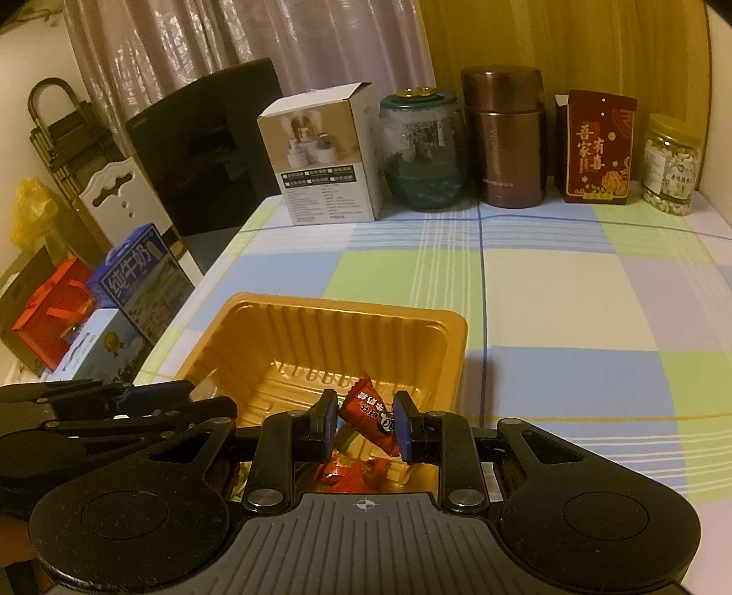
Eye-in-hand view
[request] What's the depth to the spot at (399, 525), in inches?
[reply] About 2 inches.
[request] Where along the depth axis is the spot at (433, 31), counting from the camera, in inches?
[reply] About 14 inches.
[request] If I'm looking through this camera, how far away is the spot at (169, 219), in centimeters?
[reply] About 122 centimeters.
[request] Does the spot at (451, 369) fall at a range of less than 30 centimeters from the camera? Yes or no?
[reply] Yes.
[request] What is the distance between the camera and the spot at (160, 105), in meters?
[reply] About 0.55 meters.
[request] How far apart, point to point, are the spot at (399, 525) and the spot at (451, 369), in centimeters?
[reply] About 16 centimeters.
